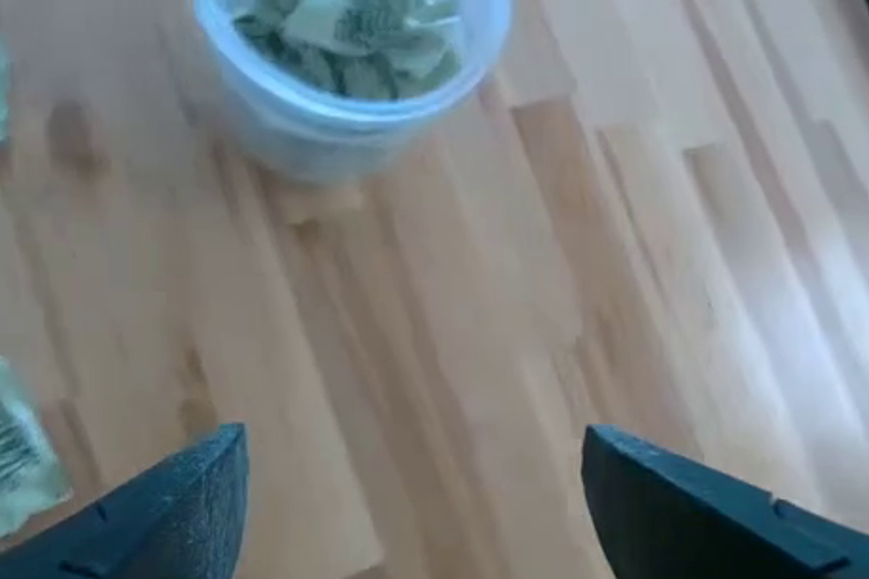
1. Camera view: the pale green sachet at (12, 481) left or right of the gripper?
Left.
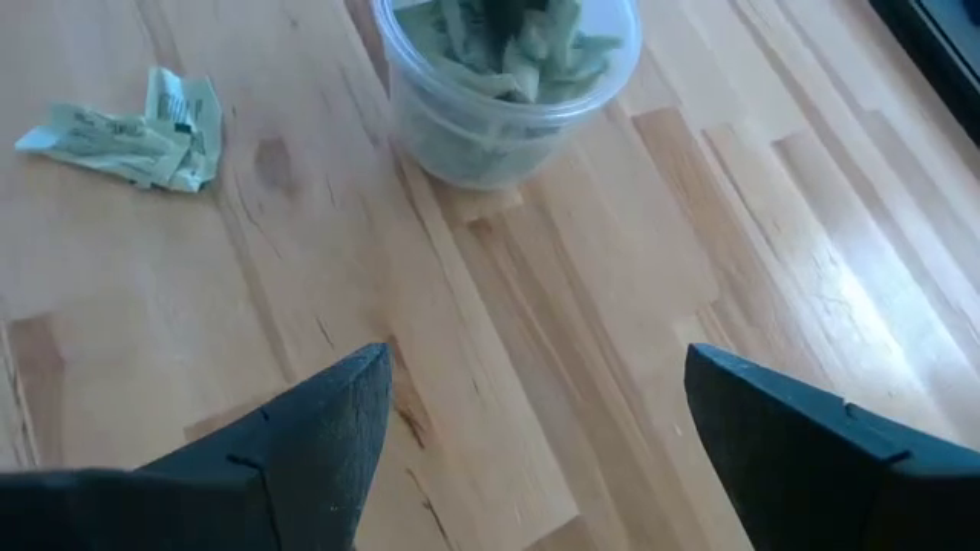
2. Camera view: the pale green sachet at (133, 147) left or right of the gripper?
Left.
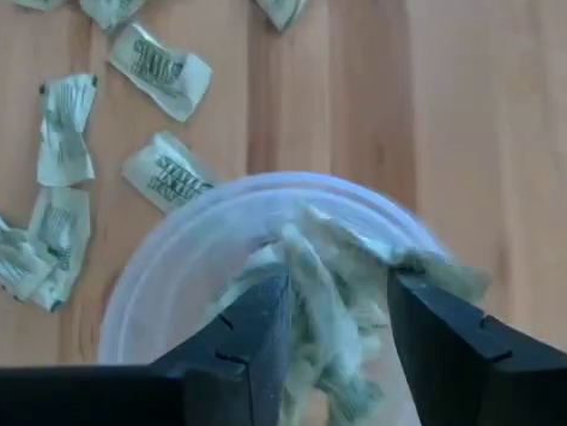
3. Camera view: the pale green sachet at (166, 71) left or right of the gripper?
Left.
